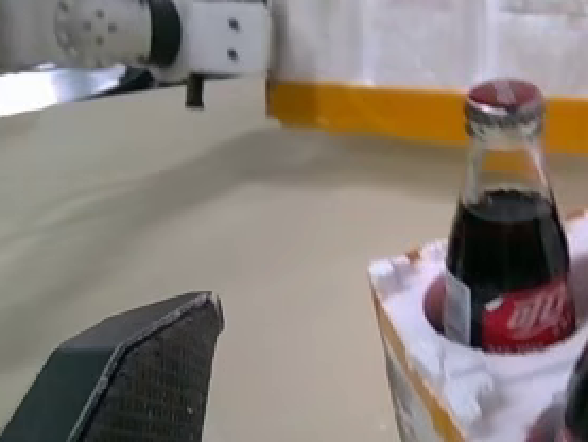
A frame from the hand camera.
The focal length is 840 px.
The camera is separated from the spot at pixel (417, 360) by 30 cm.
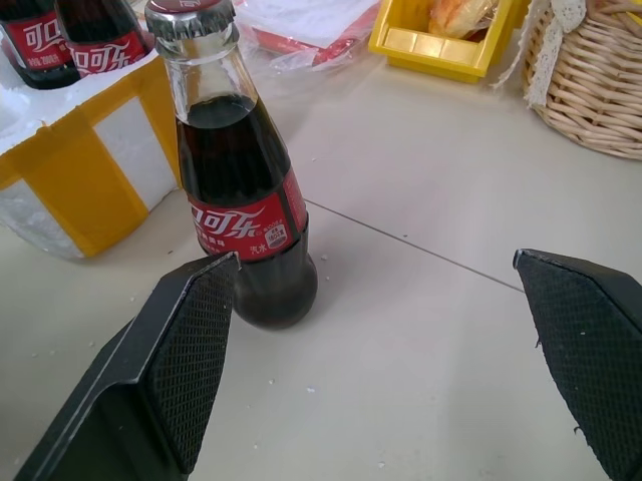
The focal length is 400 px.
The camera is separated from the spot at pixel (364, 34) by 47 cm.
